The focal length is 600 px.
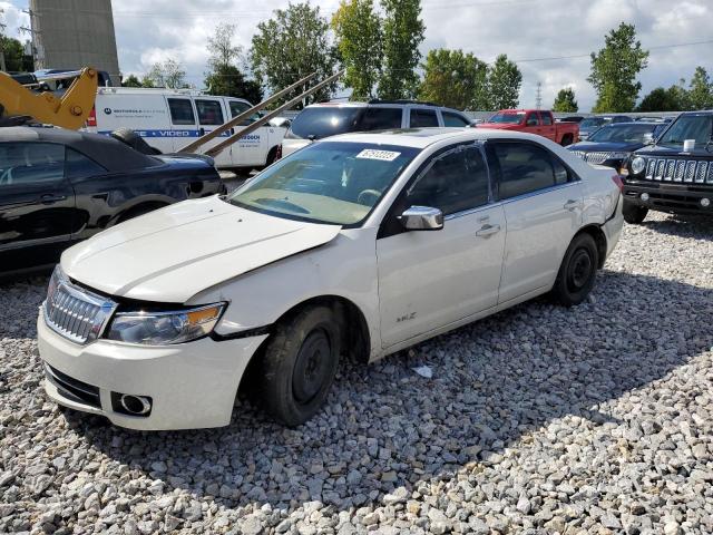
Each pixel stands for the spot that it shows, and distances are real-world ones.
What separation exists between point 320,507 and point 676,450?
6.40 feet

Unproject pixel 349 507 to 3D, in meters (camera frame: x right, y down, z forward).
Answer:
(-0.03, 1.12, 2.79)

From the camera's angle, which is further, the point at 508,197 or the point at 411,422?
the point at 508,197

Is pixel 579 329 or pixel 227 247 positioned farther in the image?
pixel 579 329

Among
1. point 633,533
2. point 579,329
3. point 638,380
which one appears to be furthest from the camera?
point 579,329

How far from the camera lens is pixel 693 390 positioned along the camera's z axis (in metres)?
3.88

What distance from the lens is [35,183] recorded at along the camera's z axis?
5.54 m

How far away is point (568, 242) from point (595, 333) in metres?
0.79

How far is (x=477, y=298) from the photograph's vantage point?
4254 mm

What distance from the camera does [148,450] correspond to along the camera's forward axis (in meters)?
3.15

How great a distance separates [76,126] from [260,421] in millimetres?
9858

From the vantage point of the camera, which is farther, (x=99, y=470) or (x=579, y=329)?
(x=579, y=329)

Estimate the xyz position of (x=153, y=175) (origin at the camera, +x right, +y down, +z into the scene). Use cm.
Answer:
(-214, -97, 631)

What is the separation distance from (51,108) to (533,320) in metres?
9.83

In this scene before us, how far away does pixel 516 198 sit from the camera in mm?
4523

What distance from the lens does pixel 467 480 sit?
2977mm

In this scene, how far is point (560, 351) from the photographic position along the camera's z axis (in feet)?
14.7

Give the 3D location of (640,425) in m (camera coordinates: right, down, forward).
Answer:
(1.64, 0.91, 3.46)

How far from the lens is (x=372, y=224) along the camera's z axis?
3562 mm

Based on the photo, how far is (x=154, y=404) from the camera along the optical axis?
9.32 ft

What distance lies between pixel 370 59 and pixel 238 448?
4187 centimetres

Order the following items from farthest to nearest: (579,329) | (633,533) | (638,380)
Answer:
(579,329) → (638,380) → (633,533)

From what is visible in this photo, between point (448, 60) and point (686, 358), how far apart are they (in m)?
55.8
